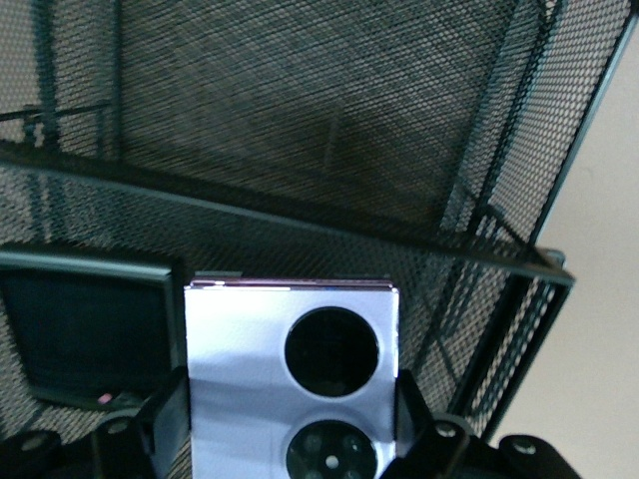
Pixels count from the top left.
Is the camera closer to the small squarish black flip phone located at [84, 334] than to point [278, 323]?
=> No.
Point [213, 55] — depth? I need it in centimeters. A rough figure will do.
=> Approximately 25cm.
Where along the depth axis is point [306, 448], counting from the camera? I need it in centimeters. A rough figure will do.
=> Approximately 13cm.
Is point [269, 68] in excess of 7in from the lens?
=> Yes.
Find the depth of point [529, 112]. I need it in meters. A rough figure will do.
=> Approximately 0.18m.
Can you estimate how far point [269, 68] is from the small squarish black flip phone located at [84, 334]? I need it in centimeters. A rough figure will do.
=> Approximately 19cm.
